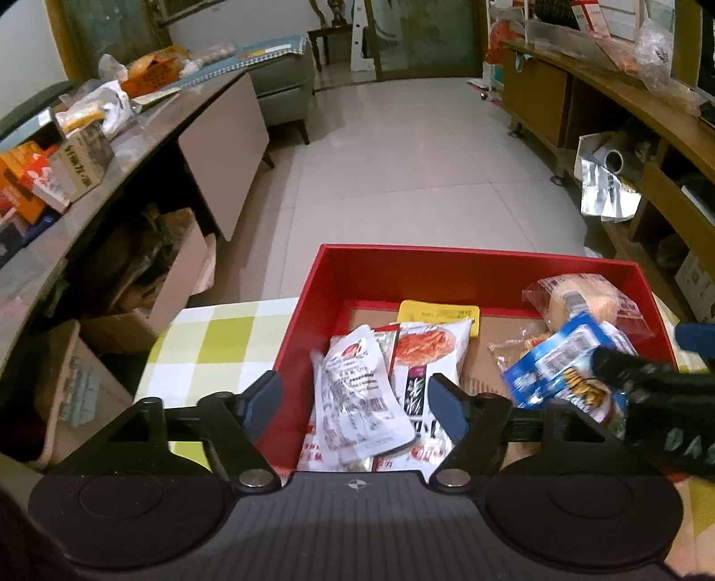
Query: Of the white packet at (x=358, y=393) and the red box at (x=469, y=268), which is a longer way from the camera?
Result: the red box
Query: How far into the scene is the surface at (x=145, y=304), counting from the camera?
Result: approximately 511 mm
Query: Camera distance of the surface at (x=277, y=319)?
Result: approximately 325 mm
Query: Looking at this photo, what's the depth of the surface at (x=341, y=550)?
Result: approximately 42 mm
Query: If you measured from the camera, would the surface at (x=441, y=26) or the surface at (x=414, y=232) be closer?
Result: the surface at (x=414, y=232)
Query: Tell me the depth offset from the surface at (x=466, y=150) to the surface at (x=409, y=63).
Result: approximately 763 mm
